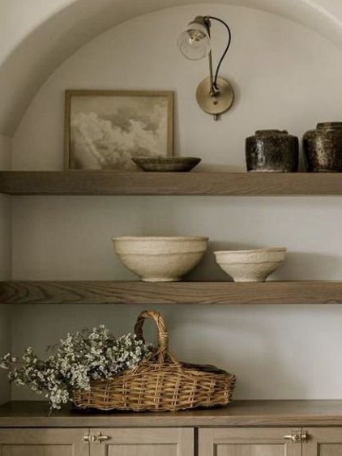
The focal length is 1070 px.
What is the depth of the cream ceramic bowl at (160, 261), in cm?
368.8
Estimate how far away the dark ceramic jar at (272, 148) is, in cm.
369.9
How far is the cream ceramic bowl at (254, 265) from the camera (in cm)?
370.3
